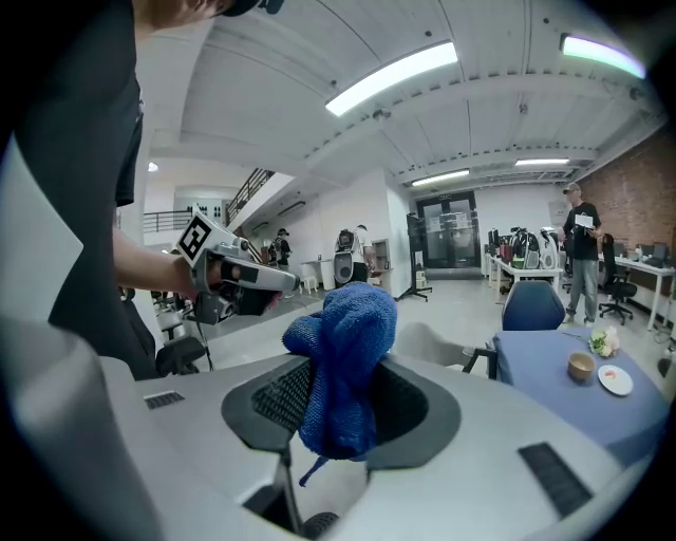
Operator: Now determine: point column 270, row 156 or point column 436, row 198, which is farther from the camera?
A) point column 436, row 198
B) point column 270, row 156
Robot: A
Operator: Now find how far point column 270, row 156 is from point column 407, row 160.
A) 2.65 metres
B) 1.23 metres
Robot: A
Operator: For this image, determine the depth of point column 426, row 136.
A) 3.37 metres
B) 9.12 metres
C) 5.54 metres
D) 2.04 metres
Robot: D
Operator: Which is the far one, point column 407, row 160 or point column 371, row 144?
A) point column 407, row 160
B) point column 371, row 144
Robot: A
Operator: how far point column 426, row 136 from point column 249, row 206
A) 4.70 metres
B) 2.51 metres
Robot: A
